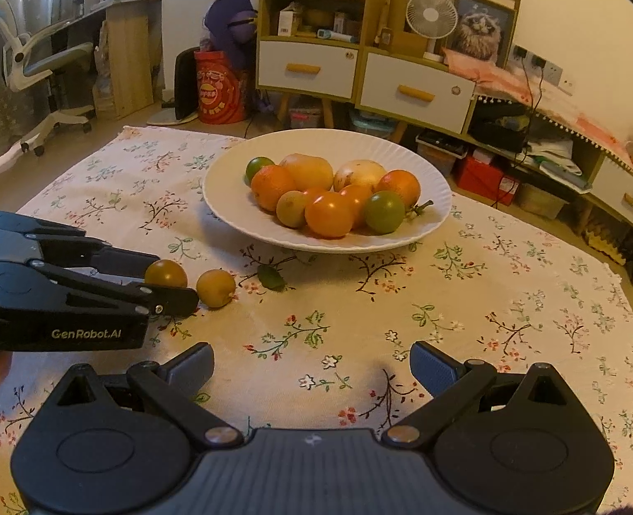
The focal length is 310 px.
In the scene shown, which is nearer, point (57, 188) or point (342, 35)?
point (57, 188)

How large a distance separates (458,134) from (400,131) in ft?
0.684

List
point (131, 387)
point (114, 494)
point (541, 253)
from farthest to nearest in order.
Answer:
point (541, 253), point (131, 387), point (114, 494)

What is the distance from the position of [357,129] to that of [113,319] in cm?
110.1

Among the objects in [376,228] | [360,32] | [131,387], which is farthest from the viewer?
[360,32]

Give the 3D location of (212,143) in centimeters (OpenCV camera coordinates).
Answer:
(-13.0, -14.5, 35.6)

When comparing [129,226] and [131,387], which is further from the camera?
[129,226]

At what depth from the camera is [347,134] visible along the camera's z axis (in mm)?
328

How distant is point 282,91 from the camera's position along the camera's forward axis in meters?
1.015

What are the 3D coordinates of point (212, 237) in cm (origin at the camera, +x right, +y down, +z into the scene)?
(-8.5, -1.7, 24.2)

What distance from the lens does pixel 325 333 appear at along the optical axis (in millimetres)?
185

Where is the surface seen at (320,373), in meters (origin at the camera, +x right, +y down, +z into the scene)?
(0.002, 0.065, 0.166)

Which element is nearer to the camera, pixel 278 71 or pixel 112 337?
pixel 112 337

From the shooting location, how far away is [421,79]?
82.8 centimetres

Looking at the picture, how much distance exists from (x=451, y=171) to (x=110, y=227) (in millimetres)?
1127

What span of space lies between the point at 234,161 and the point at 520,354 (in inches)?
11.54

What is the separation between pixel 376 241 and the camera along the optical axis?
19.5 centimetres

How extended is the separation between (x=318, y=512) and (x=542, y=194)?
1.249m

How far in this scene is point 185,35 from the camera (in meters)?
1.195

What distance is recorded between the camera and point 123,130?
15.47 inches

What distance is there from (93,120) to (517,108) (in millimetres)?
2082

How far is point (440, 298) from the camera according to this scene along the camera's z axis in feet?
0.709

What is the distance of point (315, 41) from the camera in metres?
0.852
